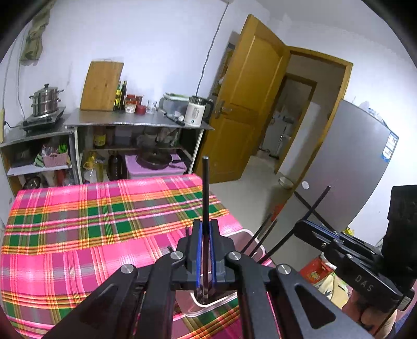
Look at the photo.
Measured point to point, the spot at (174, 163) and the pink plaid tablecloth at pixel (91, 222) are 3.7 feet apart.
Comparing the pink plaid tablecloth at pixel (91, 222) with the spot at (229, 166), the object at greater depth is the spot at (229, 166).
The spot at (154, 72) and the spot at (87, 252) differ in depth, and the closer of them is the spot at (87, 252).
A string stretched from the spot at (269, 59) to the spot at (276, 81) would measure 1.1 feet.
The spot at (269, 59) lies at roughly 4.1 feet from the camera.
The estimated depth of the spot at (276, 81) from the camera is 4.9 feet.
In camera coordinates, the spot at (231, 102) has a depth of 4.6 feet.
